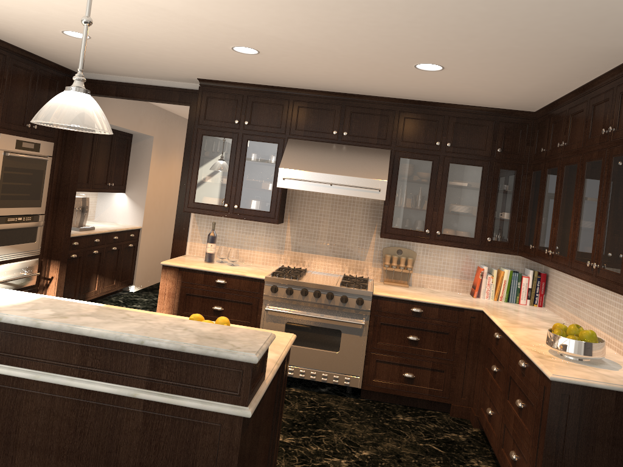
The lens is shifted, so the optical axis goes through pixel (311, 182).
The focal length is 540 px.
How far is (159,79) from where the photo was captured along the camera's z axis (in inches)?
209

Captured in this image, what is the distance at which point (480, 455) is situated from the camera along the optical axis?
3710 millimetres

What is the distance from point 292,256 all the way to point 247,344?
10.6ft

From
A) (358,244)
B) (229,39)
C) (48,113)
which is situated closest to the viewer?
(48,113)

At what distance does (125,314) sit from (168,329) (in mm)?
257

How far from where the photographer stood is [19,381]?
1.94 metres

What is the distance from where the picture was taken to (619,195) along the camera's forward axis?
9.50 ft

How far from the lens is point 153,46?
3.96m

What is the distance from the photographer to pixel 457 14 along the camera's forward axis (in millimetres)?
2556

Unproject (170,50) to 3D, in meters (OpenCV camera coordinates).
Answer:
(-1.06, -0.99, 4.04)

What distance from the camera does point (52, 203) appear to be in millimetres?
5350

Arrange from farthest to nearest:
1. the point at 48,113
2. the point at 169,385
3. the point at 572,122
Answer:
the point at 572,122
the point at 48,113
the point at 169,385

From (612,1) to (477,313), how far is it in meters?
2.82

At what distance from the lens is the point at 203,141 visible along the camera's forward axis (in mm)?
5007

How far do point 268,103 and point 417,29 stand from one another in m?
2.30

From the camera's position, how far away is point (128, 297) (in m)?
7.08

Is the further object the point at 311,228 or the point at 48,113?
the point at 311,228

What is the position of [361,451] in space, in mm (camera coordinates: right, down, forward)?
(328, 1781, 3558)

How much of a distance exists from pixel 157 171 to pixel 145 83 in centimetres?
253

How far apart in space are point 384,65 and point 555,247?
5.76 ft

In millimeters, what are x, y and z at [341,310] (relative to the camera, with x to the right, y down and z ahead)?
(245, 1058, 4451)

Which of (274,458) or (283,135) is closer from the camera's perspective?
(274,458)
